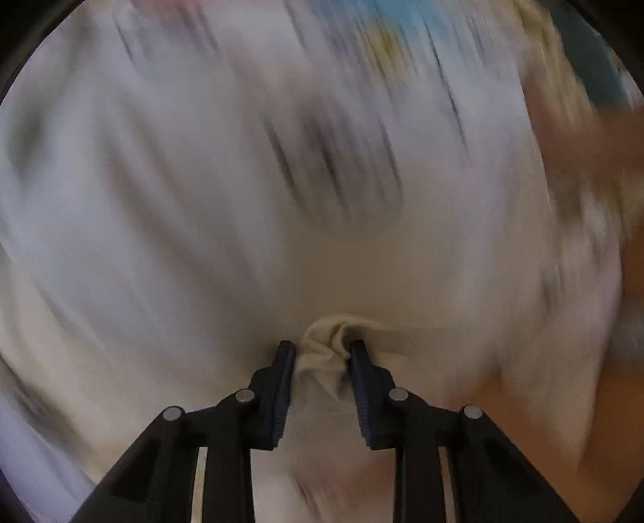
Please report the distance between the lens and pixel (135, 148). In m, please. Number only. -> 0.070
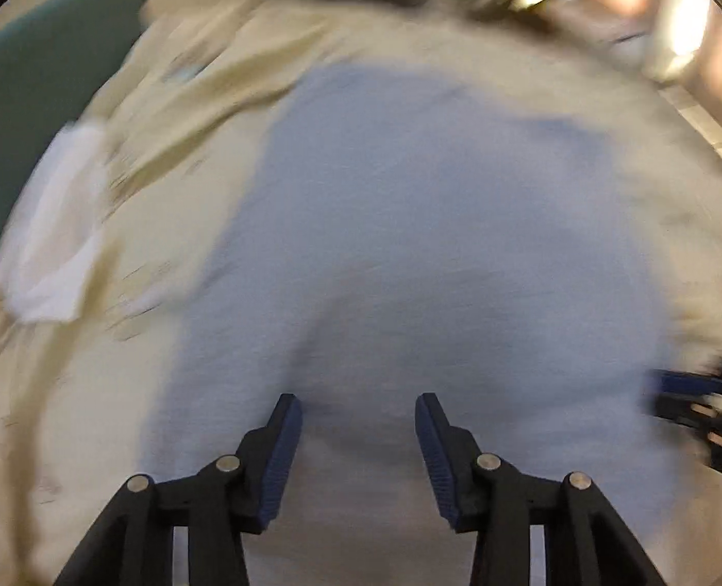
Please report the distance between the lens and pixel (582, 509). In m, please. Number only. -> 0.050
